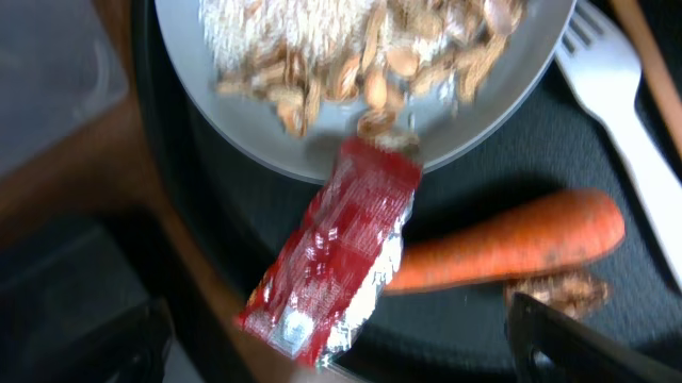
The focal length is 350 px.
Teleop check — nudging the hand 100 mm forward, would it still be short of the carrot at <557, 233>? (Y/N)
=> N
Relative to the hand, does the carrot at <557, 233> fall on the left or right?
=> right
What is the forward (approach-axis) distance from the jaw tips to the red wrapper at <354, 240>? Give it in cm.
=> about 5.0 cm
